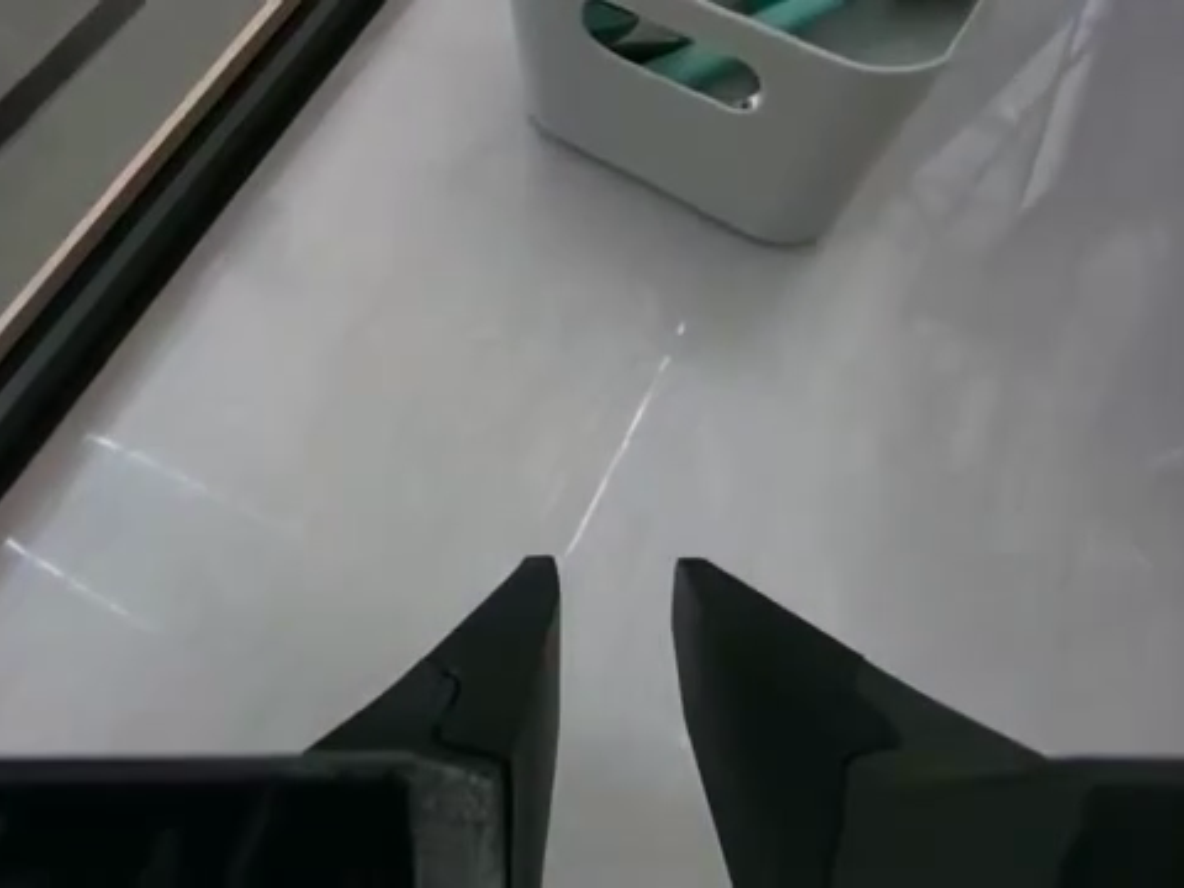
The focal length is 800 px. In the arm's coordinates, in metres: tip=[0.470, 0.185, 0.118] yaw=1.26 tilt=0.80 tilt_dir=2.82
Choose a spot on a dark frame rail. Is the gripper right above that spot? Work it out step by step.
Dark frame rail: pixel (50, 297)
Going straight down, the gripper lands at: (583, 711)
Offset right in the image ≈ -0.164 m
Offset up in the image ≈ 0.119 m
Image right, in the arm's axes = (cos(yaw), sin(yaw)) = (cos(1.26), sin(1.26)) = (0.306, 0.952)
Image up, in the arm's axes = (-sin(yaw), cos(yaw)) = (-0.952, 0.306)
Move = offset right × image right + offset up × image up = -0.164 × (0.306, 0.952) + 0.119 × (-0.952, 0.306) = (-0.163, -0.120) m
Goal = tip + move = (0.470, 0.185) + (-0.163, -0.120) = (0.307, 0.065) m
Distance to move = √((-0.163)² + (-0.120)²) = 0.202 m
Lined up (within 0.02 m)? 0.202 ≥ 0.02, so no
